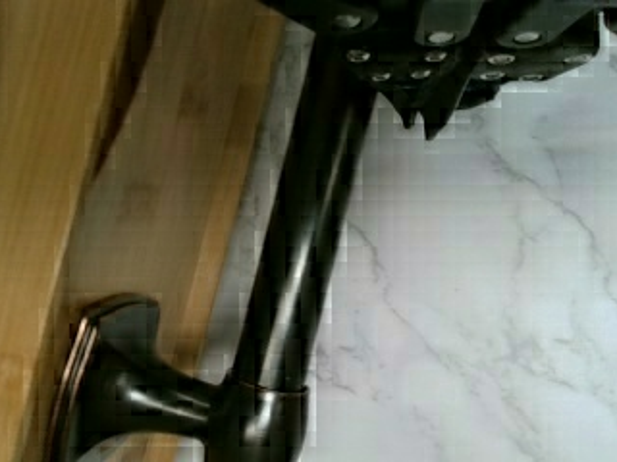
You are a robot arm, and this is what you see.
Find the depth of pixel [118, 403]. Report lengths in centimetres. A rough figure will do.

roughly 15 cm

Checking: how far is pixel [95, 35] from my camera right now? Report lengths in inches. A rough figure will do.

roughly 5 in

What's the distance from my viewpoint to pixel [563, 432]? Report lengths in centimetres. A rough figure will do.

roughly 25 cm

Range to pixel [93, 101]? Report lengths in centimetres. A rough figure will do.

roughly 12 cm

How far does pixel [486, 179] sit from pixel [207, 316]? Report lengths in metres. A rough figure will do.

roughly 0.13 m

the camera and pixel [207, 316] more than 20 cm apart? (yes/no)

yes

